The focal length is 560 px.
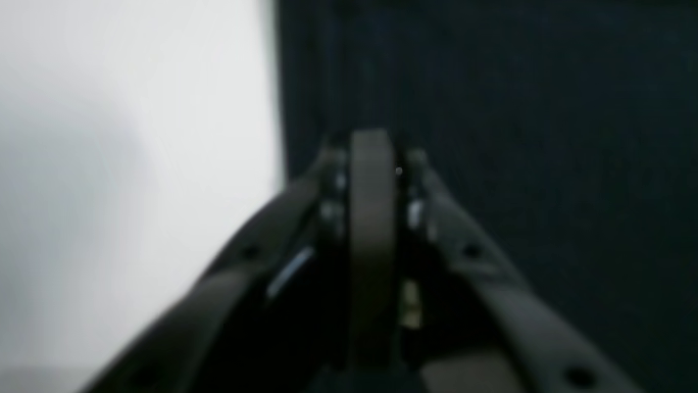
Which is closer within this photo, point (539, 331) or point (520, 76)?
point (539, 331)

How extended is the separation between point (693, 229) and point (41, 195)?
0.762ft

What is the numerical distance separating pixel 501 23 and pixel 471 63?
0.019 metres

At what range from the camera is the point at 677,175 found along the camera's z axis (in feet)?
0.641

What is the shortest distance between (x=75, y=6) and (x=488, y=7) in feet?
0.502

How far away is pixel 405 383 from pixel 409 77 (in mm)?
107

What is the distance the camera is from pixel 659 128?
0.197 meters

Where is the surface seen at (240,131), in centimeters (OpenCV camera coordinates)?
(-3.9, -2.4, 20.0)

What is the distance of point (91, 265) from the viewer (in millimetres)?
198

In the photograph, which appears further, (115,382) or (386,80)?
(386,80)

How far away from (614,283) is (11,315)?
0.689 ft

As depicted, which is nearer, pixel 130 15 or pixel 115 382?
pixel 115 382

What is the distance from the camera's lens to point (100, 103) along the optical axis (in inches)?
7.95

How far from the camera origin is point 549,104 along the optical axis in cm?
19.8

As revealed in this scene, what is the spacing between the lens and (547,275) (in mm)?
192

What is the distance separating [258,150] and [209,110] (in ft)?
0.076

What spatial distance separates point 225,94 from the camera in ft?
0.661

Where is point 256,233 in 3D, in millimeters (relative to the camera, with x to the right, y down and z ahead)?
(-15, 6, 94)

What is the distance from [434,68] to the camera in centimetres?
20.0

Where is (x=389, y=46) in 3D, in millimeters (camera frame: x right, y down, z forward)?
(15, -55, 201)

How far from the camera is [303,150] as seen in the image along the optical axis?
0.647 feet
